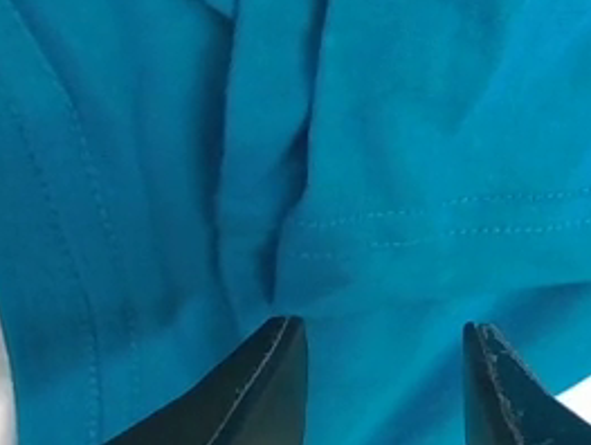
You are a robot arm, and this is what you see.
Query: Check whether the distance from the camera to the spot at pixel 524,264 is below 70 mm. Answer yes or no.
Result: No.
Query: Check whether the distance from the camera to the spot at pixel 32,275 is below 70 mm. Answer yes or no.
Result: No.
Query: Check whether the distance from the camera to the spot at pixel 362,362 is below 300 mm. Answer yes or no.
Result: Yes.
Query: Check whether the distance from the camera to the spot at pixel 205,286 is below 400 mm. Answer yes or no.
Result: Yes.
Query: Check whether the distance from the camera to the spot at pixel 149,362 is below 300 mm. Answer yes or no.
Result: Yes.
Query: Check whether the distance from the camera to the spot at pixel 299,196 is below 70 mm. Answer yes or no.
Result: No.
